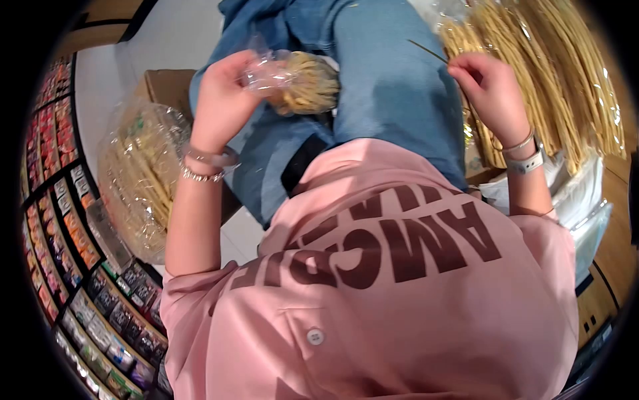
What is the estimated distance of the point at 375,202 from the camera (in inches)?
7.31

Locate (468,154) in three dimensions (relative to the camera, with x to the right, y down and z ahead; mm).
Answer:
(333, -107, 414)

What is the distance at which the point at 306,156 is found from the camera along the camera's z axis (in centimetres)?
32.1

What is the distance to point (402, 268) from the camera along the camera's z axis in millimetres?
117

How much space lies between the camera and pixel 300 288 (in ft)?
0.425

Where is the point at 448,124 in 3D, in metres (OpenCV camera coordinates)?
(0.159, -0.102, 0.236)

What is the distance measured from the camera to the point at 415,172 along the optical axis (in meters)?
0.251

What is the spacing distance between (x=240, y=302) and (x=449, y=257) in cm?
14.9

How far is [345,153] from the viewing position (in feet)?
0.922

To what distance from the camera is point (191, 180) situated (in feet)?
0.529

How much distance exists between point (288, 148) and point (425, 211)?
0.757ft

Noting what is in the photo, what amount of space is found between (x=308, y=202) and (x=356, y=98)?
6.52 inches

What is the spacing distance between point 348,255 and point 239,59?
0.190 meters

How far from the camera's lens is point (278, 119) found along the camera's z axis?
12.72 inches

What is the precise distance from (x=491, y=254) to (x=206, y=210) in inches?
10.12

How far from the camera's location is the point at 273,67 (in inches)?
6.18

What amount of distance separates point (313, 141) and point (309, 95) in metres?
0.116

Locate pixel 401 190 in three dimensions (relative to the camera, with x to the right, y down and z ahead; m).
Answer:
(0.065, -0.007, 0.187)
